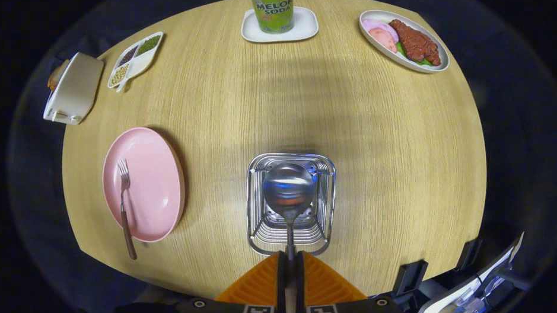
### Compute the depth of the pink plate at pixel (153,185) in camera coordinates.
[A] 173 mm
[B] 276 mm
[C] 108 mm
B

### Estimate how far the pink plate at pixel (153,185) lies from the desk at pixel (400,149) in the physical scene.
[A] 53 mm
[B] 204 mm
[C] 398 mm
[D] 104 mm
C

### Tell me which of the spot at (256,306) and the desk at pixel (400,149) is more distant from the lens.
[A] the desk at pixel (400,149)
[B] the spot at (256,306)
A

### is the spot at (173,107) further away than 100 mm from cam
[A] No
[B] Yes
B

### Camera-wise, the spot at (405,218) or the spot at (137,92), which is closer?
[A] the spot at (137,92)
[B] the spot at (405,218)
B

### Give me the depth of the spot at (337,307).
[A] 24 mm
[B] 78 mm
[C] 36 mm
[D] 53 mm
D

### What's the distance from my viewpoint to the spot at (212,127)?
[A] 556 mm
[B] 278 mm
B

